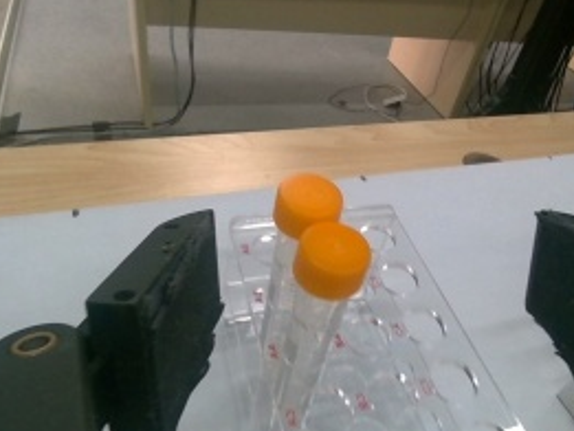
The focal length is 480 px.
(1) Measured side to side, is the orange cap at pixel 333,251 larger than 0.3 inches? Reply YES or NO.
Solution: YES.
